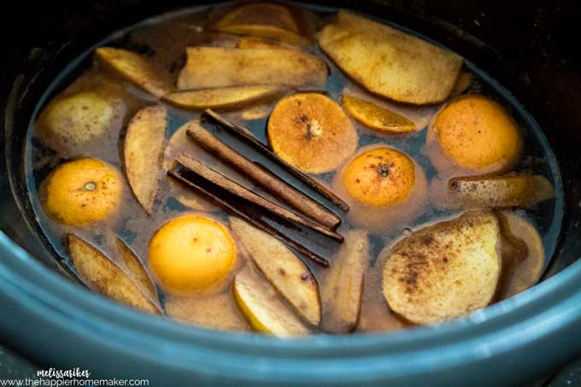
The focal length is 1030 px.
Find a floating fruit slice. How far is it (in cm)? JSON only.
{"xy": [249, 67], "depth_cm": 48.9}
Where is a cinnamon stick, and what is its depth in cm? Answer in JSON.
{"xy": [249, 194], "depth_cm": 44.5}
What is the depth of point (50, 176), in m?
0.46
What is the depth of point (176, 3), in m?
0.53
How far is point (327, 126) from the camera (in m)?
0.47
